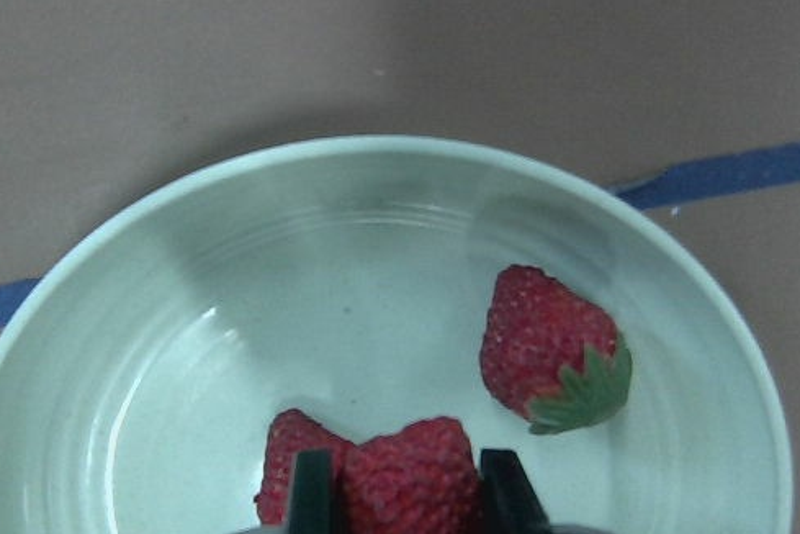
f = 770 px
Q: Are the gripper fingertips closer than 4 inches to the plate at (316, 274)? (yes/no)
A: yes
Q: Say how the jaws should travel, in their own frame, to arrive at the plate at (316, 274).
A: 0.8 inches to the left, 1.6 inches up, 1.1 inches forward
